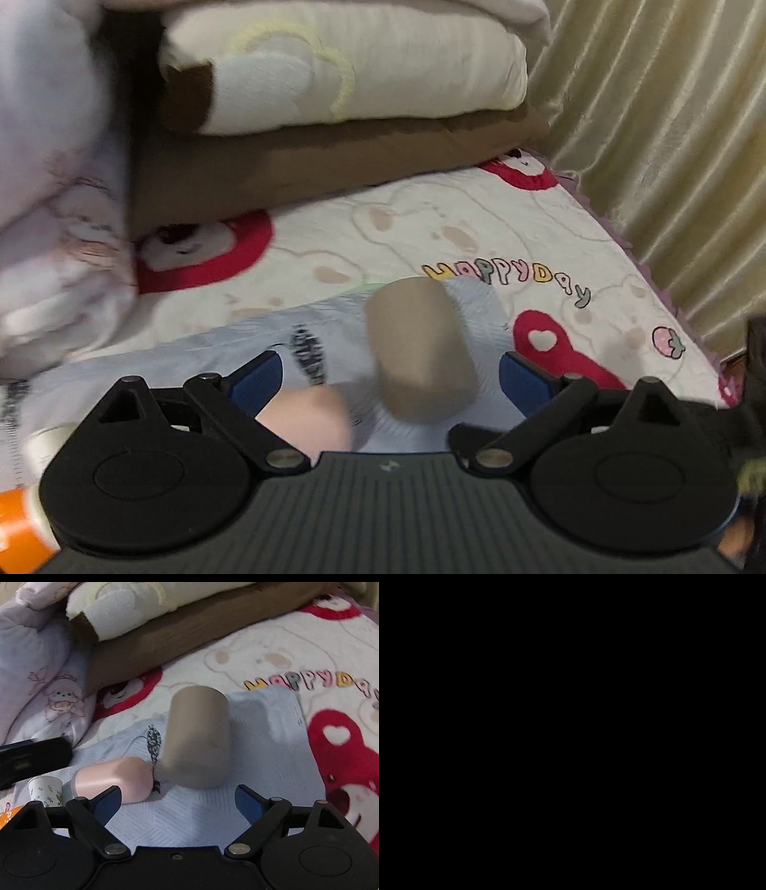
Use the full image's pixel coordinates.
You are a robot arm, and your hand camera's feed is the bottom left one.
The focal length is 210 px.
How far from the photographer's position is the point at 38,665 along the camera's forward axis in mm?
304

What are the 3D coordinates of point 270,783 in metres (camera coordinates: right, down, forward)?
(0.094, 0.054, 0.225)

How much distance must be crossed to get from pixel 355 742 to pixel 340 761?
0.127 feet

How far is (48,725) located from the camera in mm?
349

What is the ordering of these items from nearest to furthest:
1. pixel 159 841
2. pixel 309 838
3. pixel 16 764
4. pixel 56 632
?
pixel 309 838
pixel 16 764
pixel 159 841
pixel 56 632

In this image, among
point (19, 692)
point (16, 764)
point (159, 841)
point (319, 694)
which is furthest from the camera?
point (19, 692)

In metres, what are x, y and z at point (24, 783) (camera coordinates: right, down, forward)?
(-0.429, 0.123, 0.413)

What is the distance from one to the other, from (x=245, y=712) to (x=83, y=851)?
27.5 centimetres

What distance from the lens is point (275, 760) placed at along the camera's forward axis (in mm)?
241

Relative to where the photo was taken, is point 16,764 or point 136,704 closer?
point 16,764

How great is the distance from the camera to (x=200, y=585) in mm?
310

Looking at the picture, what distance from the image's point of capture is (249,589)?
34.0 cm

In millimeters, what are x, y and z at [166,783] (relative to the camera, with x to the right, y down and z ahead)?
(-30, 62, 275)

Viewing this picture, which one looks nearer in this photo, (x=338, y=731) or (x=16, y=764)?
(x=16, y=764)

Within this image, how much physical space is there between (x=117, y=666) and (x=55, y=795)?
285 mm

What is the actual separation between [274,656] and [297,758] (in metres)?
0.198

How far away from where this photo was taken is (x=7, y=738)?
36.7 cm

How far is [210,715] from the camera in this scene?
0.734 feet

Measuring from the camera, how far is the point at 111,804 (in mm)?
114

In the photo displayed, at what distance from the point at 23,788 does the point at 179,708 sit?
0.480 meters

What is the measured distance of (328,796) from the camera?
0.206 metres

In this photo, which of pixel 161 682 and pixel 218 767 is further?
pixel 161 682

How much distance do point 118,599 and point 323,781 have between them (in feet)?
1.360
